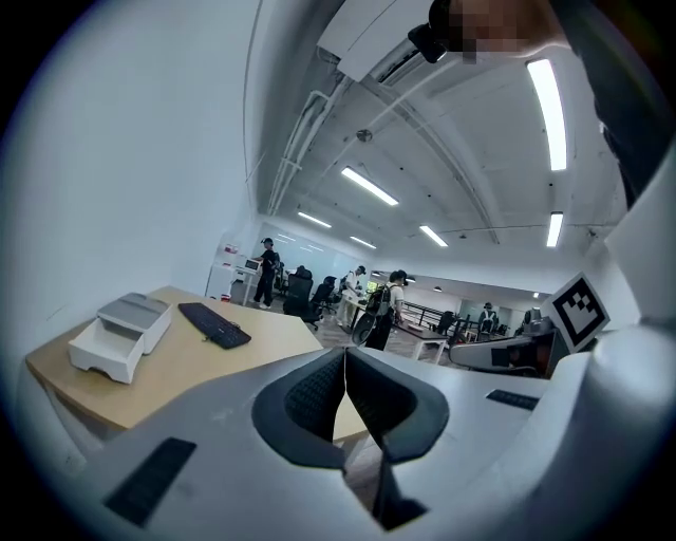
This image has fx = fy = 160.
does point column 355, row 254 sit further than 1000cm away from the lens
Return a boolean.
False
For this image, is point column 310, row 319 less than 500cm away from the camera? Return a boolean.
True
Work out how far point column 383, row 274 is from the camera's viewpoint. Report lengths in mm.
5640mm from the camera.
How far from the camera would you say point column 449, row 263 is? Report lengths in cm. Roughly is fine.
Roughly 451cm.
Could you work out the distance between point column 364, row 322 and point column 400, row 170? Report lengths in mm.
That's roughly 2912mm.
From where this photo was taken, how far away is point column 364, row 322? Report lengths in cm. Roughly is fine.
Maybe 204cm.
